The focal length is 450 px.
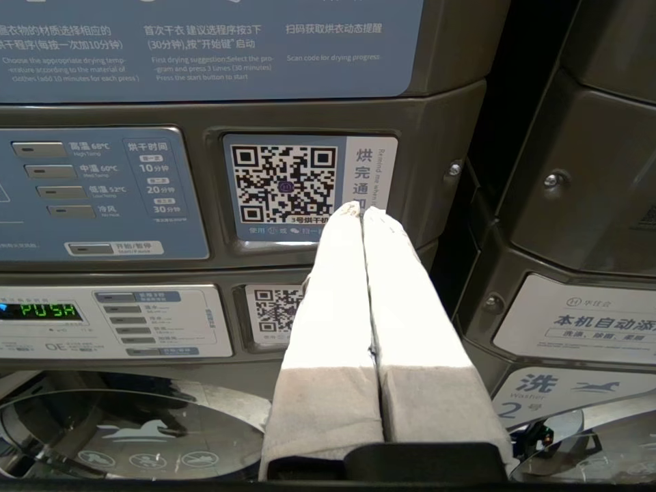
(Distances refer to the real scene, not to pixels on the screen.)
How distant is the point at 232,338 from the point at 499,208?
0.25m

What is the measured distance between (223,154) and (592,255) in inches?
10.25

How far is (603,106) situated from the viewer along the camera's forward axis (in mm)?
254

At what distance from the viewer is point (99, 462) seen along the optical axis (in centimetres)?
64.3

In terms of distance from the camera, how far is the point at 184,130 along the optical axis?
0.779 ft

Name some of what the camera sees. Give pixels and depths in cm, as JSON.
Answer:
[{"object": "control panel", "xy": [43, 195], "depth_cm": 26.3}, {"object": "code sticker", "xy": [281, 182], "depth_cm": 27.0}]

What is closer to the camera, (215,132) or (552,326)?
(215,132)

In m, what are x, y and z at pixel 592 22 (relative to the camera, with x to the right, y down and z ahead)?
(0.140, -0.118, 0.240)

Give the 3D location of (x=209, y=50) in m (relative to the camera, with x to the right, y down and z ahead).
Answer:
(-0.055, -0.090, 0.207)

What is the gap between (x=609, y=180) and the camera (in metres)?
0.28

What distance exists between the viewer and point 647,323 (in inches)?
14.74

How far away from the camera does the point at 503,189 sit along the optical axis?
349 millimetres

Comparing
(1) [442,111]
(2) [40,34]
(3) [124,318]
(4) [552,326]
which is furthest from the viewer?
(4) [552,326]

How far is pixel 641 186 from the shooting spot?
273 millimetres

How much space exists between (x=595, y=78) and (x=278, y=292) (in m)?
0.25

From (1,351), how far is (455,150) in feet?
1.36

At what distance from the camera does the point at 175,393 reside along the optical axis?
1.626 ft

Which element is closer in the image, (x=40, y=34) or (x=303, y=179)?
(x=40, y=34)
